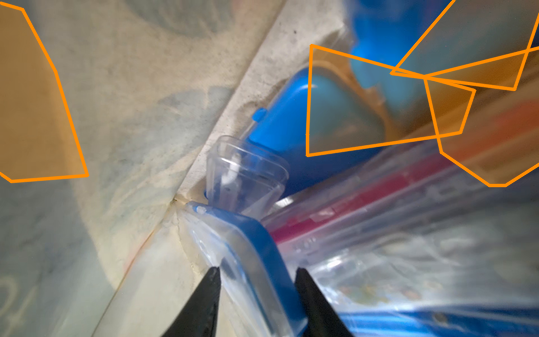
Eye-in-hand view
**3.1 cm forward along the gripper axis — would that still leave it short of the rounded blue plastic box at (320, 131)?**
No

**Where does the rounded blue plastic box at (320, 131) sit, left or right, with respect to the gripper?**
Right

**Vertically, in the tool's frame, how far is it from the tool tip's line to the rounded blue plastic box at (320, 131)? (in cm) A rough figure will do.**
Up: 6 cm

